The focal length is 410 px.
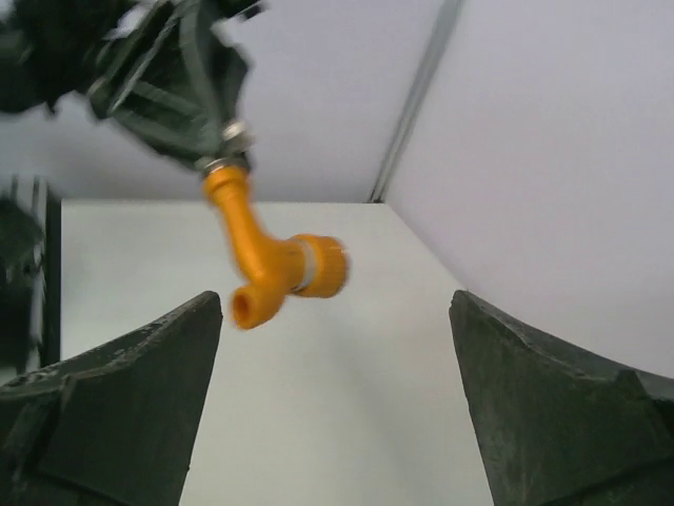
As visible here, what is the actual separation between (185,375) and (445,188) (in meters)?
0.847

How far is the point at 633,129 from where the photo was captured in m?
0.588

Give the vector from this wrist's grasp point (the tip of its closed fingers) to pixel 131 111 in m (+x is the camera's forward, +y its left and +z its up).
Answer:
(0.107, 0.130, 0.106)

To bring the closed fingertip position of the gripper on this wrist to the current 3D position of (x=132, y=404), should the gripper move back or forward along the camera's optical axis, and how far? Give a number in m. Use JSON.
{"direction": "back", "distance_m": 0.065}

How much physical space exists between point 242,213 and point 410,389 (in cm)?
46.0

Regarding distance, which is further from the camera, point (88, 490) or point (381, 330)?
point (381, 330)

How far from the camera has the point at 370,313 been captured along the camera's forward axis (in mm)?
703

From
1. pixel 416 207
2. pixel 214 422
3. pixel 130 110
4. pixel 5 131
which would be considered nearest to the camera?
pixel 130 110

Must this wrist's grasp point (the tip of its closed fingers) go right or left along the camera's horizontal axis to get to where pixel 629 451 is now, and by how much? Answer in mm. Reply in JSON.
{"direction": "right", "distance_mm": 44}

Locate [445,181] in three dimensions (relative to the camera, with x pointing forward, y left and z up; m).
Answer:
(0.895, -0.230, 0.154)

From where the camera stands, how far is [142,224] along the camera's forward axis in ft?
2.321

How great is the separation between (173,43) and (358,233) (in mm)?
656

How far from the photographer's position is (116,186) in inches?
31.42

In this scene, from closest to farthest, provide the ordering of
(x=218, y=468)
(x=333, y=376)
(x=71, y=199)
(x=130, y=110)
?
1. (x=130, y=110)
2. (x=218, y=468)
3. (x=333, y=376)
4. (x=71, y=199)

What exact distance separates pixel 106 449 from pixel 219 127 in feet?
0.672

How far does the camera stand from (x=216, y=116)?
0.811 feet

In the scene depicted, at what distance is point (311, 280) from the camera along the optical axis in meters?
0.228

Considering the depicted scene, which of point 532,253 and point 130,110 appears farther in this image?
point 532,253

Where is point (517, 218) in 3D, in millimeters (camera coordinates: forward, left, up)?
(756, -327, 63)

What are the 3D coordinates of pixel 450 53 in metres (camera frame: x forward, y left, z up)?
(0.862, -0.232, 0.421)

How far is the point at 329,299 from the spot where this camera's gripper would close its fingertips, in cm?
55.2

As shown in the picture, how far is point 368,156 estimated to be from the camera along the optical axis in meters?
1.033

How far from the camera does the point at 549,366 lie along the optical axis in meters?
0.083

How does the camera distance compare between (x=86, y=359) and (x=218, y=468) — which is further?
(x=218, y=468)

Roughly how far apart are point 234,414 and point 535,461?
18.07 inches

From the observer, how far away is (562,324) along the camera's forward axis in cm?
69.4

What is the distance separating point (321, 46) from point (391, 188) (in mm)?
384
